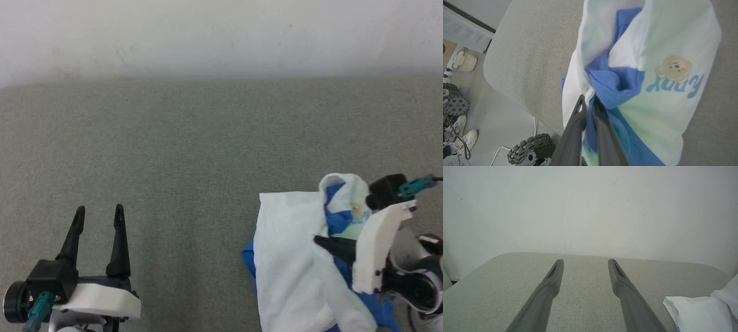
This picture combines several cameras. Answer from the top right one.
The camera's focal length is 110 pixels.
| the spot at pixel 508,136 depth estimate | 82.5 cm |
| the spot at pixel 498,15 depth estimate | 99.0 cm |
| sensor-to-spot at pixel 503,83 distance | 34.0 cm |
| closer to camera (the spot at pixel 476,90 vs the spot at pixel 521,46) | the spot at pixel 521,46 |
